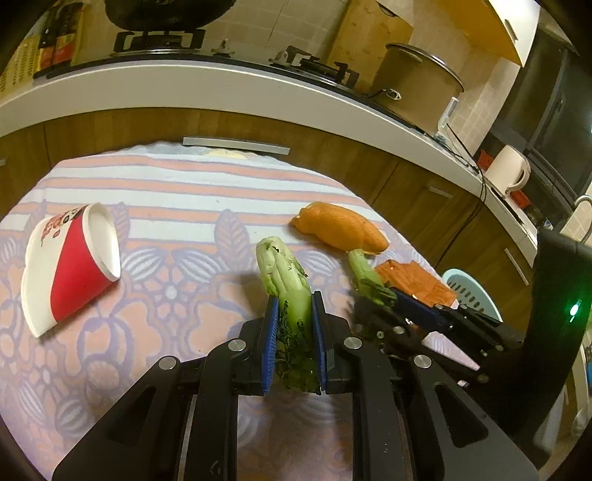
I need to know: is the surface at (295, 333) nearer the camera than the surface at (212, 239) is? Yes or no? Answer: Yes.
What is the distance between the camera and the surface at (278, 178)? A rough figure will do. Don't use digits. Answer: Twenty-five centimetres.
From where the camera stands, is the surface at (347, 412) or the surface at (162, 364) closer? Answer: The surface at (162, 364).
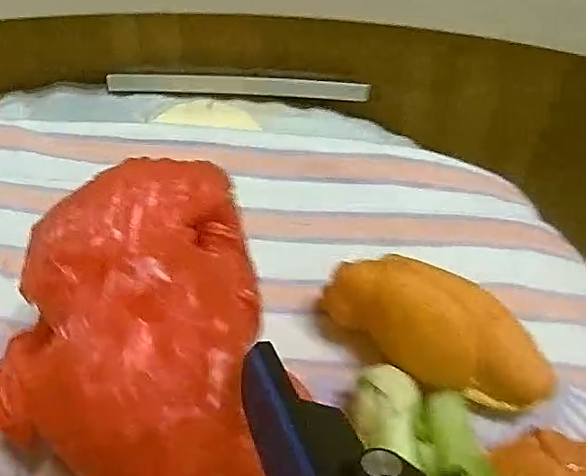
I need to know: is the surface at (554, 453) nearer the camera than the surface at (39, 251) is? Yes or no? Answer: No.
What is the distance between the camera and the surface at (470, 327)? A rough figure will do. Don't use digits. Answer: Eighteen centimetres.
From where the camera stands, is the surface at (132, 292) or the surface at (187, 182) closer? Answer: The surface at (132, 292).
